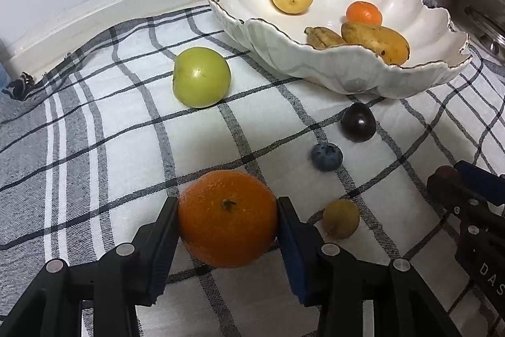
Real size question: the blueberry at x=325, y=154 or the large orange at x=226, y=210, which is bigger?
the large orange
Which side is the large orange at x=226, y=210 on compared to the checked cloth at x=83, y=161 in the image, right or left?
right
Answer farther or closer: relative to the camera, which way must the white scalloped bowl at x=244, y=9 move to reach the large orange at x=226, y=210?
closer
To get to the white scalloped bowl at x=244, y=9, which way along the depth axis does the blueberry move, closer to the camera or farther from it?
farther
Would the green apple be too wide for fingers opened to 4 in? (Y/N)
N
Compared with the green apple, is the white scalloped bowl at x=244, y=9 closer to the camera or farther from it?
farther
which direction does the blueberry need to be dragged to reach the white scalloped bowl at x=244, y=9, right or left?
left
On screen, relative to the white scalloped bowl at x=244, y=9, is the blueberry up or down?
down
